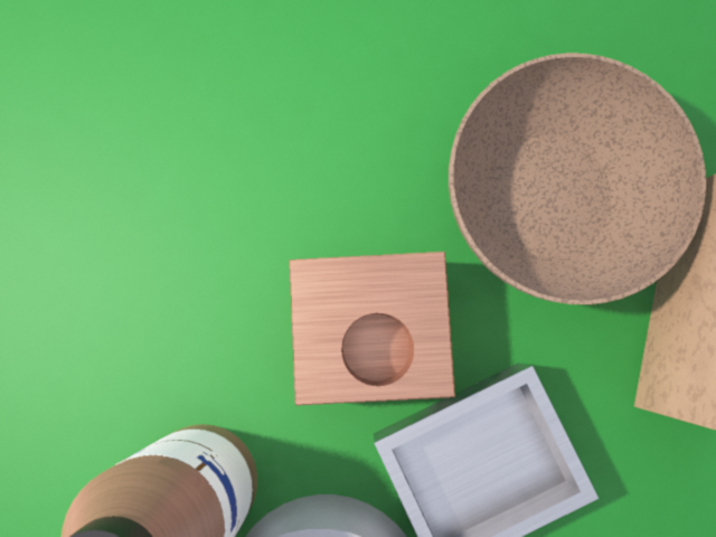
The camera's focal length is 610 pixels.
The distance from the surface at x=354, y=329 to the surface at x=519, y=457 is 9.5 cm.
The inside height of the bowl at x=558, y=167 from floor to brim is 3.7 cm.
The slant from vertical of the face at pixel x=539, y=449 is 90 deg.
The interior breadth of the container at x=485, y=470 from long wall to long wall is 5.0 cm.
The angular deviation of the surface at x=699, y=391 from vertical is 0 deg.
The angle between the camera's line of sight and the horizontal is 84 deg.
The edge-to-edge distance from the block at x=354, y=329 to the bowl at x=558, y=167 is 1.0 cm.
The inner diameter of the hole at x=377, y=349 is 3.0 cm.
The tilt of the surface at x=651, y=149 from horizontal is 58 deg.
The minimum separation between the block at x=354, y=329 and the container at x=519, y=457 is 0.5 cm.
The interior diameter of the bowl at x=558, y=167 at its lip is 10.2 cm.
